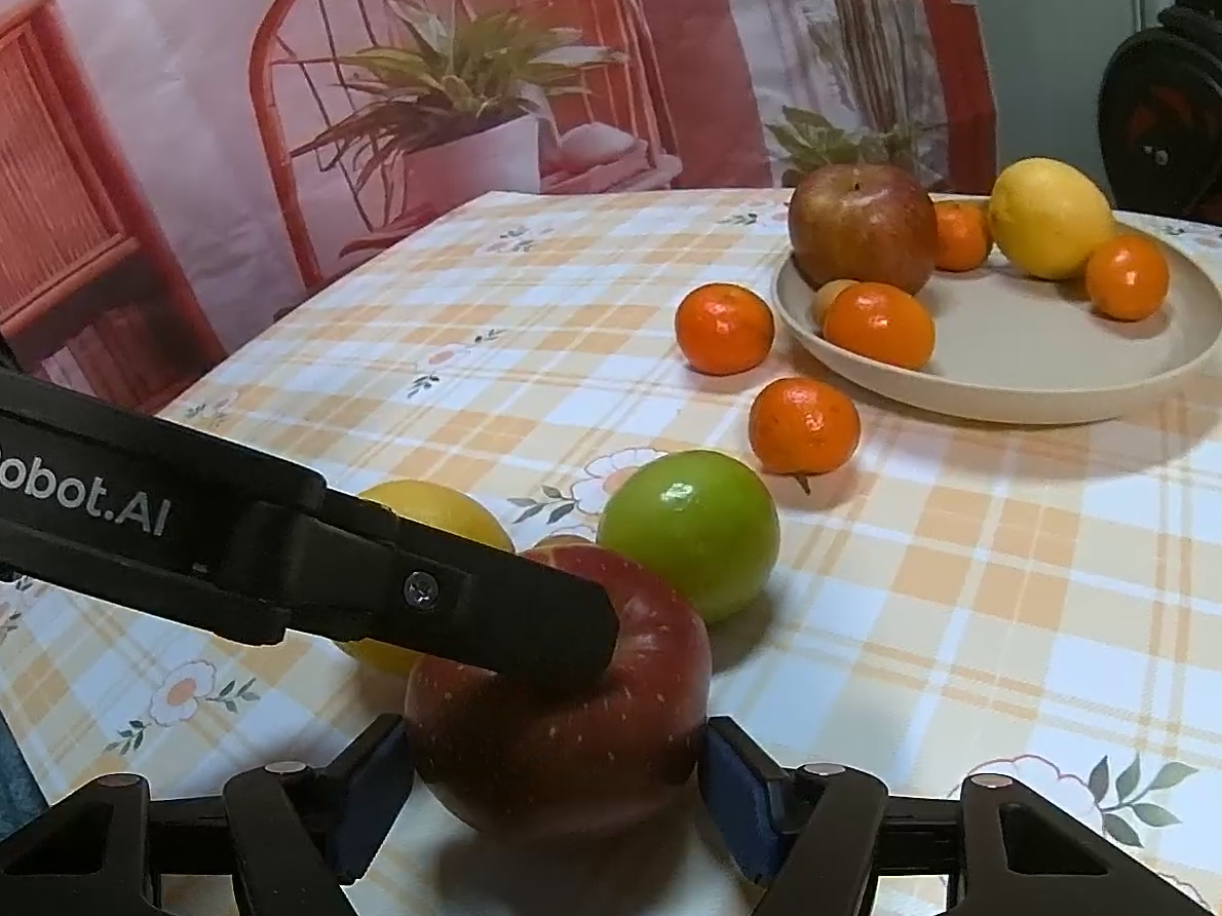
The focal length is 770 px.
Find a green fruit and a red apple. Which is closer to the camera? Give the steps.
Green fruit: pixel (696, 514), depth ≈ 18.3 cm
Red apple: pixel (526, 765), depth ≈ 12.0 cm
Depths: 12.0 < 18.3
Closer to the camera: red apple
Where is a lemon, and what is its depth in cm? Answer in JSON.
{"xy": [1051, 213], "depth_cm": 25.2}
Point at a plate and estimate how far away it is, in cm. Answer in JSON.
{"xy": [1022, 352], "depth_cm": 25.1}
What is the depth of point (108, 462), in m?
0.07
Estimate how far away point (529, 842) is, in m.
0.13
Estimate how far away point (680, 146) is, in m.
0.76
